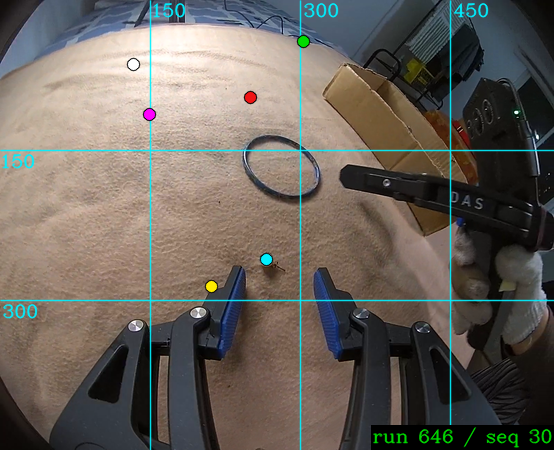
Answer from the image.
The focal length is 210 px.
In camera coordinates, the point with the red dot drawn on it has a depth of 20.9 centimeters.
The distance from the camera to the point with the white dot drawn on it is 16.9 centimeters.
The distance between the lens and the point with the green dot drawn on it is 40.7 centimeters.
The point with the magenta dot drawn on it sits 15.0 centimeters from the camera.
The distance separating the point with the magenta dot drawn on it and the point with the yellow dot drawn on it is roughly 15.7 centimeters.
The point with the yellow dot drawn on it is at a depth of 11.8 centimeters.
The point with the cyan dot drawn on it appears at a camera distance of 13.3 centimeters.
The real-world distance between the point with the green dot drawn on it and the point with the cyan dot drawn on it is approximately 55.9 centimeters.
